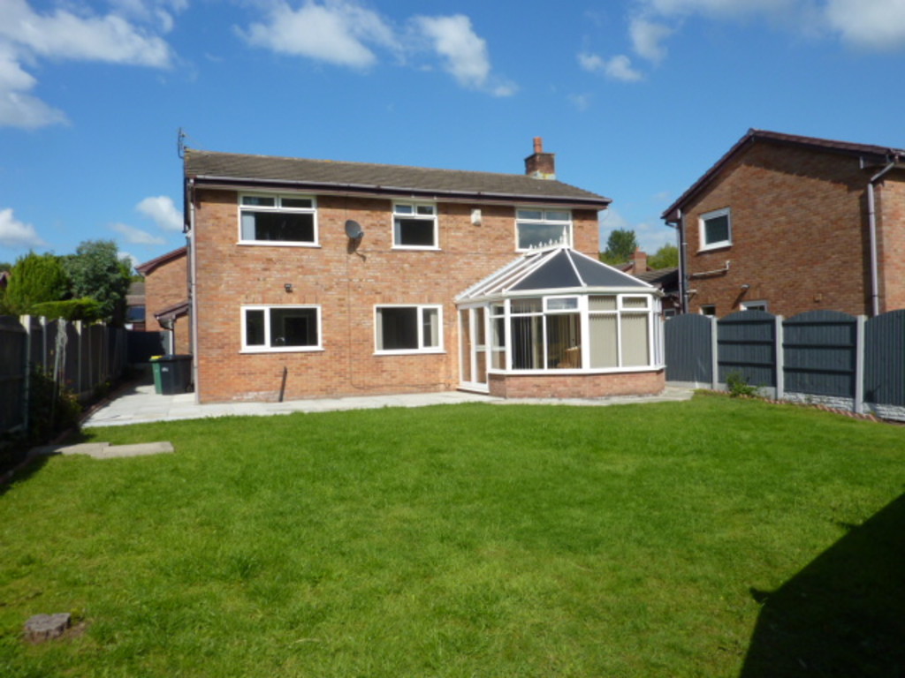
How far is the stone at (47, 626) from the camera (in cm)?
338.6
